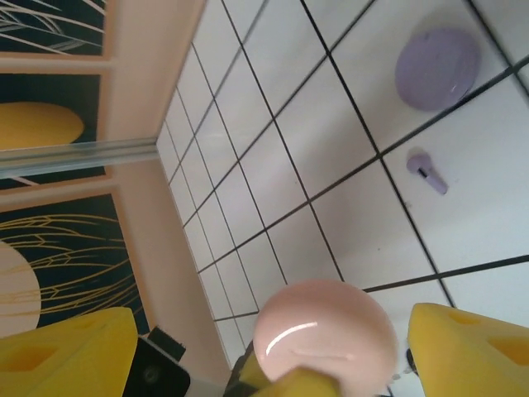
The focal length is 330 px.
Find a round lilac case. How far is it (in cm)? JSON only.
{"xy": [438, 64], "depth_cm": 19.0}
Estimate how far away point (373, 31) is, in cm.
24.1
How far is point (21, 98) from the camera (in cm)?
51.5
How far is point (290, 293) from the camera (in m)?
0.109
